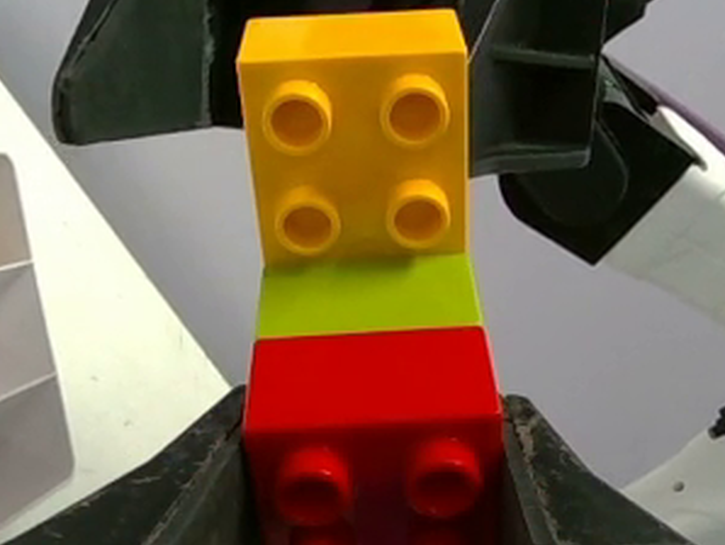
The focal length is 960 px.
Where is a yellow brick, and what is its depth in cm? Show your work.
Position in the image: (351, 96)
Endpoints: (349, 16), (364, 256)
Apparent size = √((364 − 349)² + (256 − 16)²) = 240 px
Actual size ≈ 3.5 cm
Distance from the camera = focal length × actual size / apparent size = 960 × 3.5 / 240 = 14.0 cm
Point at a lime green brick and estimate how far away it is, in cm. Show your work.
Position in the image: (324, 298)
Endpoints: (261, 302), (475, 289)
Apparent size = √((475 − 261)² + (302 − 289)²) = 214 px
Actual size ≈ 3.1 cm
Distance from the camera = focal length × actual size / apparent size = 960 × 3.1 / 214 = 13.9 cm
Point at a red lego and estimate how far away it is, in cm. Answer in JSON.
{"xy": [373, 429], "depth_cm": 12.0}
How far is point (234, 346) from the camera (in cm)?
84.6
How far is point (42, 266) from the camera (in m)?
0.65
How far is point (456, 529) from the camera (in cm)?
12.8
